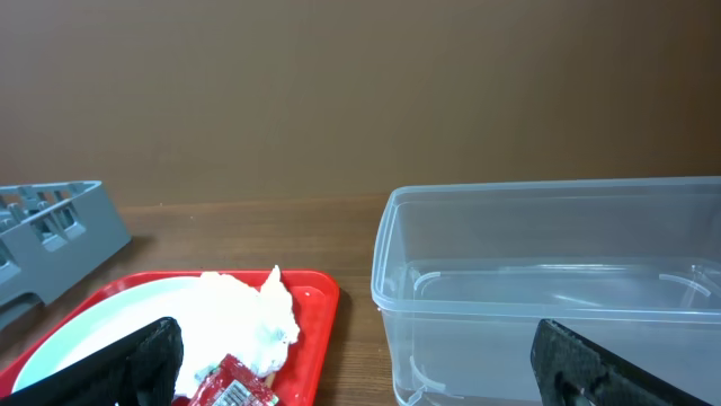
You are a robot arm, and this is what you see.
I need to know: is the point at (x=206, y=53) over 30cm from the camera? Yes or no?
yes
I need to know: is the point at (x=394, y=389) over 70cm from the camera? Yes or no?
no
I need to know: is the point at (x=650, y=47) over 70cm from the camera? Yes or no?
no
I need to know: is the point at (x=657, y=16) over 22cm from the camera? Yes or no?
yes
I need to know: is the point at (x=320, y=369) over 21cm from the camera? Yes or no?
yes
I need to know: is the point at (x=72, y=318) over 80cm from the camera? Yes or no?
no
